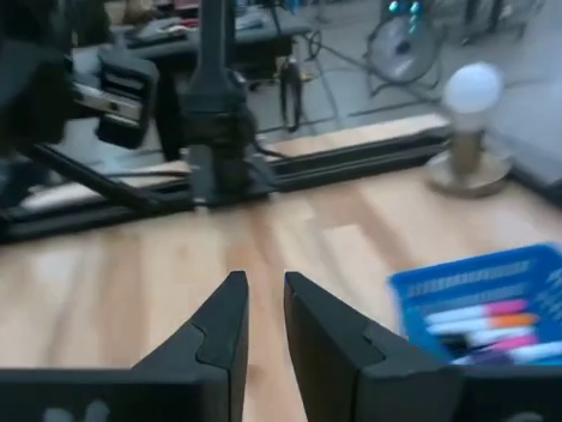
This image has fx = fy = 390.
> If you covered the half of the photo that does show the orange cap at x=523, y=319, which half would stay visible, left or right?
left
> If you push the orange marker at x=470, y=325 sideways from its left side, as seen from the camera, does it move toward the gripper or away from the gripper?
away from the gripper
